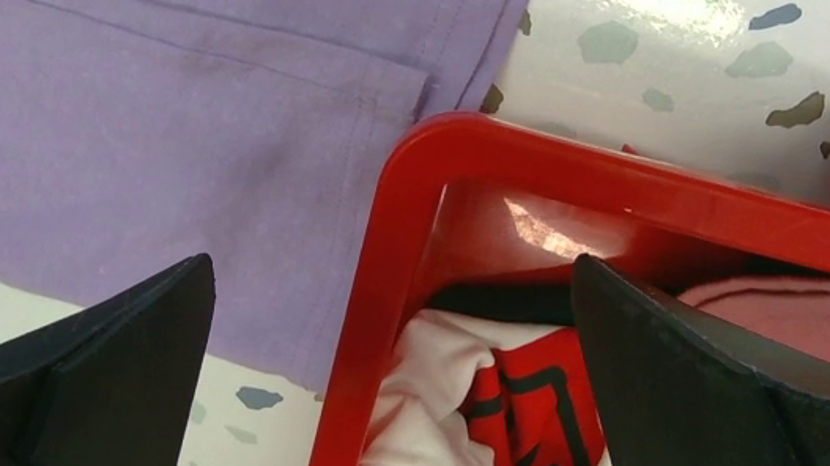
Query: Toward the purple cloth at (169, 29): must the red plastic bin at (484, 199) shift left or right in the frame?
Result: left
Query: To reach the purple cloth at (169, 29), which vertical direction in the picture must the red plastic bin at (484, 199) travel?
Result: up
